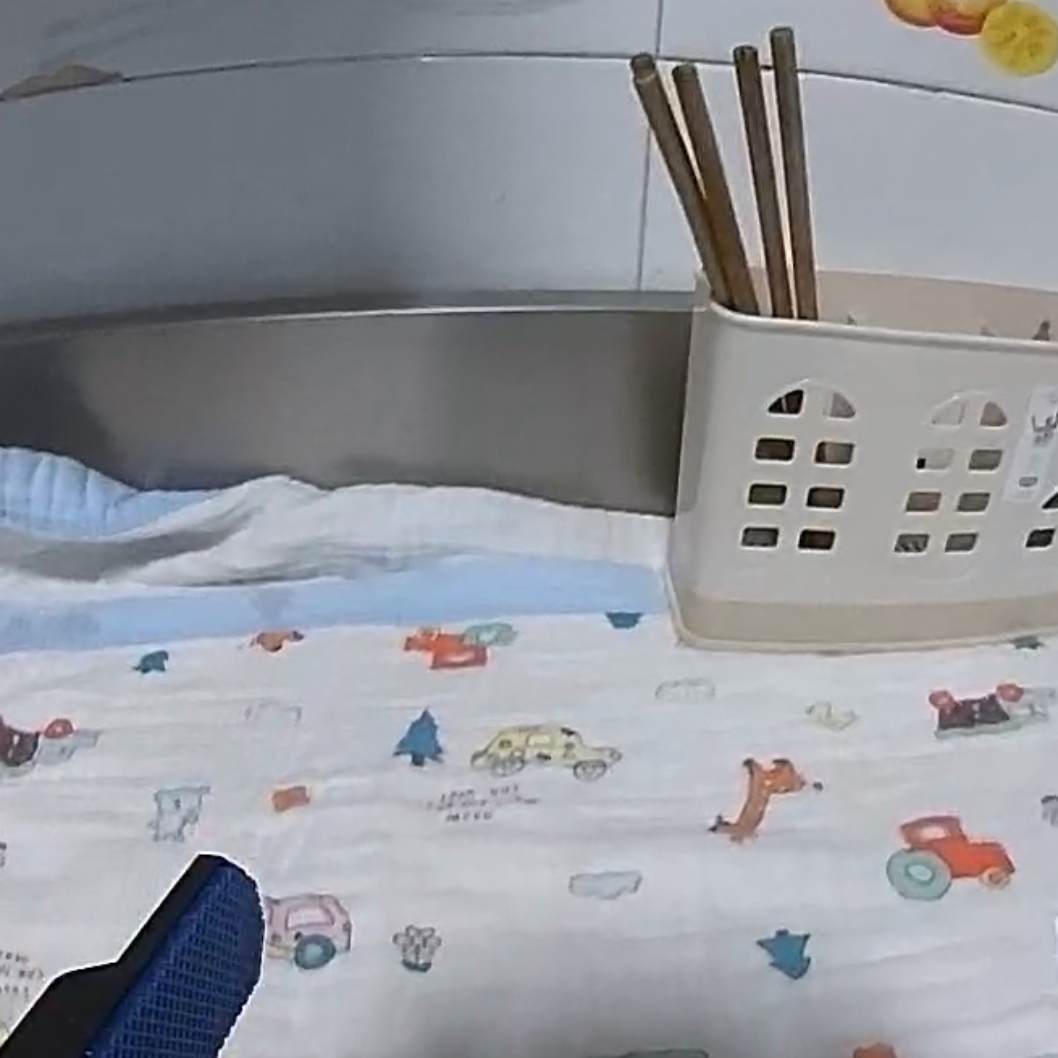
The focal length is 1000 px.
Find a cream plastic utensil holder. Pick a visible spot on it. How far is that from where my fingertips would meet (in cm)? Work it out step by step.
Where the fingertips would meet: at (660, 844), depth ≈ 13.1 cm
Cream plastic utensil holder: at (898, 469), depth ≈ 36.5 cm
Forward = object depth − fingertip depth = 36.5 − 13.1 = 23.4 cm
Right of the fingertips ≈ 8.9 cm
Down from the fingertips ≈ -7.8 cm
Distance = √(forward² + right² + down²) = √(23.4² + 8.9² + (-7.8)²) = 26.2 cm
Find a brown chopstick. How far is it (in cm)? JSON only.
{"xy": [782, 39], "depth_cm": 25.5}
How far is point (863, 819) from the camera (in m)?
0.327
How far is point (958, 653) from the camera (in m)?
0.413
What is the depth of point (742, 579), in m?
0.391
